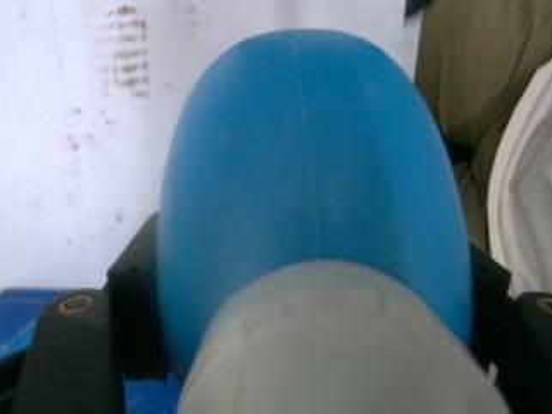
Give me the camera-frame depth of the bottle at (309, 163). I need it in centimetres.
7.4
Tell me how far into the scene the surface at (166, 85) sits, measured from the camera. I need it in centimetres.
31.4
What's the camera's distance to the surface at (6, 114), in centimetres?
31.9
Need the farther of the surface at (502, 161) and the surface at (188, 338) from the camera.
surface at (502, 161)
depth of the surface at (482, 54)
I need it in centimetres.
40.9
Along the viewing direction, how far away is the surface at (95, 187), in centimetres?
33.7
